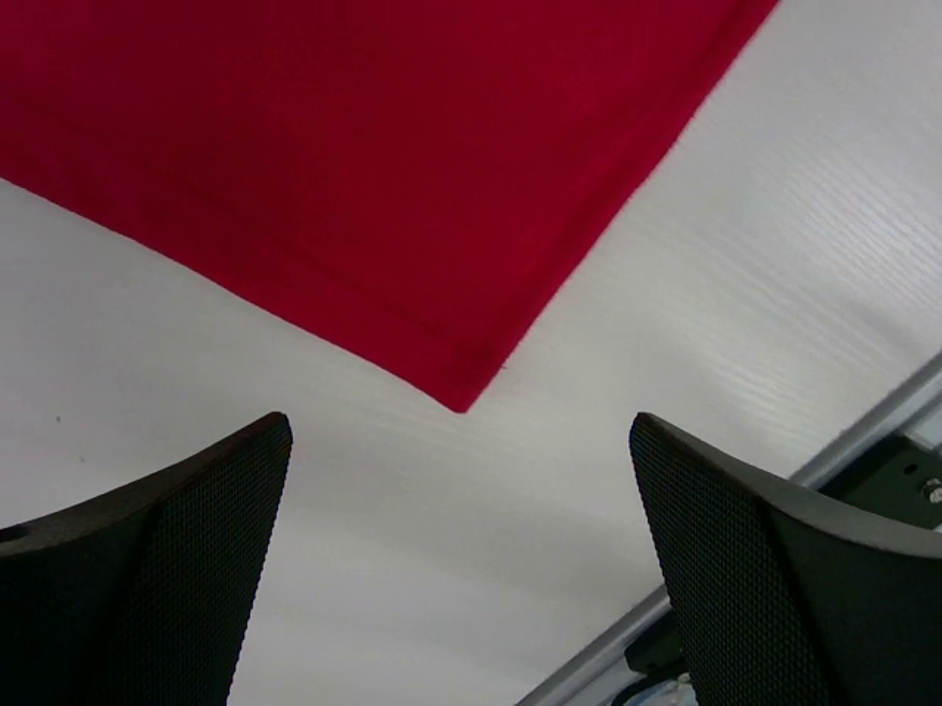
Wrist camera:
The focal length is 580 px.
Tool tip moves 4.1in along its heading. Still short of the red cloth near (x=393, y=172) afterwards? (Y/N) N
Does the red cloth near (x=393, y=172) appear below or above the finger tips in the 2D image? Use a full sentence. In the 2D image, the red cloth near (x=393, y=172) is above the finger tips.
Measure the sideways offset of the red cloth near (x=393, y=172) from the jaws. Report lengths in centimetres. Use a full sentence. The TCP must translate sideways to align with the red cloth near (x=393, y=172), by 1.9cm left.
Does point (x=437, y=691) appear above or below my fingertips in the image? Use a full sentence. Point (x=437, y=691) appears below the fingertips in the image.
